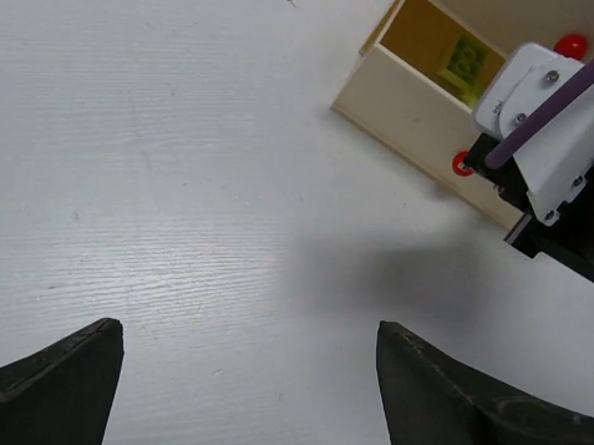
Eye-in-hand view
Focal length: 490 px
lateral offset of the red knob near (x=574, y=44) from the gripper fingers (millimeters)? right 208
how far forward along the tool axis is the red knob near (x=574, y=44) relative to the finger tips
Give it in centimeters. 24.0
